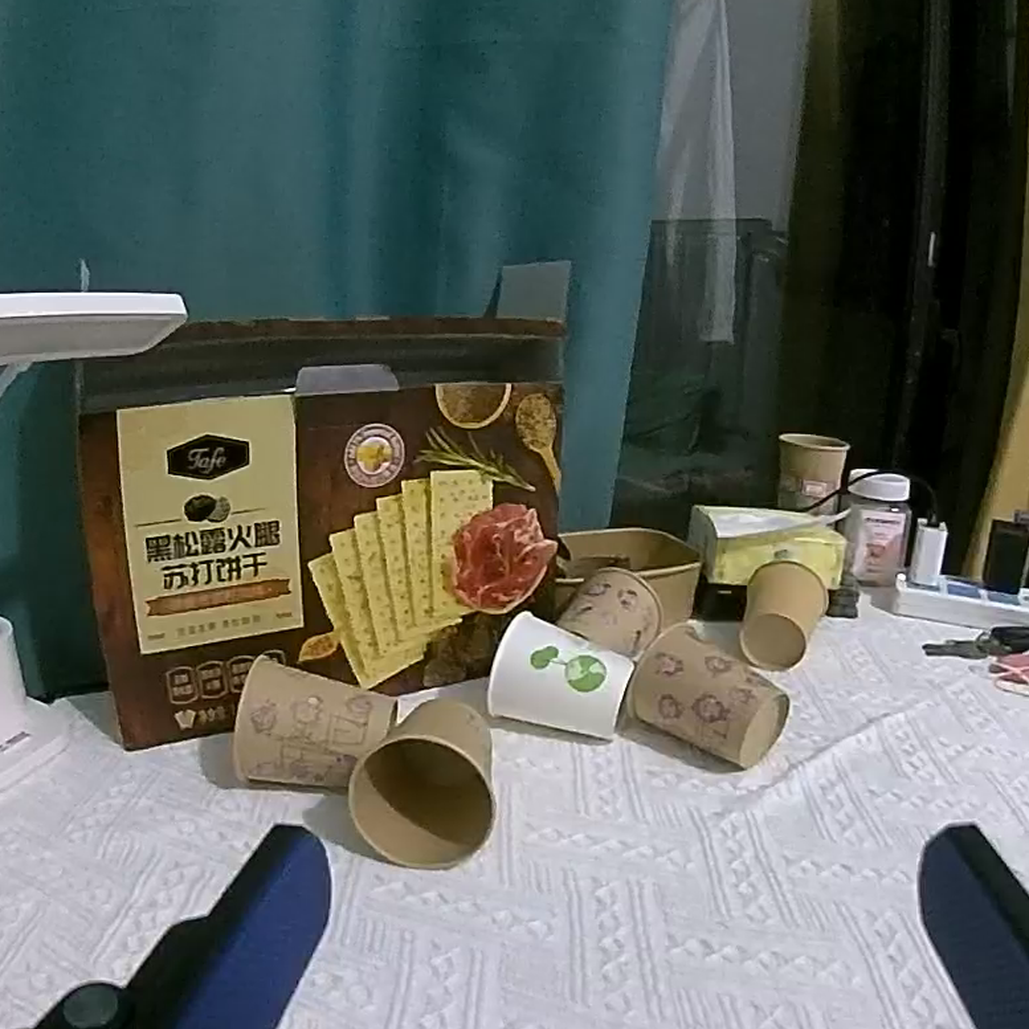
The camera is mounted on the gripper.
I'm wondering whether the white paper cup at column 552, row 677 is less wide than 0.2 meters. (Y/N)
Y.
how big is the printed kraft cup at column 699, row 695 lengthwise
9.9 centimeters.
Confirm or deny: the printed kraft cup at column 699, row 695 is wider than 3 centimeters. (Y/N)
Y.
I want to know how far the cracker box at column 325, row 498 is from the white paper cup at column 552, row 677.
18.2 centimeters.
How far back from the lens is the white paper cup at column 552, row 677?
50.4 centimeters.
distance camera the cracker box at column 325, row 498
48.1 centimeters.
